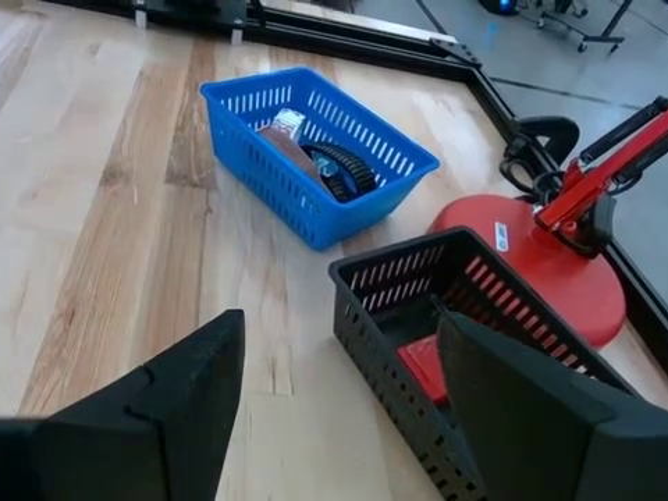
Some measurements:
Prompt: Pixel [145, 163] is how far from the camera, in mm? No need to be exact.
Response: 336 millimetres

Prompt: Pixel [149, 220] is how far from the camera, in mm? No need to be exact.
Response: 298 millimetres

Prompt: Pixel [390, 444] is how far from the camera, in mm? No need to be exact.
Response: 238 millimetres

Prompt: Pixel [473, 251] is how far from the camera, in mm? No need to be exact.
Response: 293 millimetres

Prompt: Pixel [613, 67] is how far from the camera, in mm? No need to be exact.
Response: 4120 millimetres

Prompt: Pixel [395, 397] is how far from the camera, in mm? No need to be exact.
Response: 229 millimetres

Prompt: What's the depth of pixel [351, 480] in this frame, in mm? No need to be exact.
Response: 219 millimetres

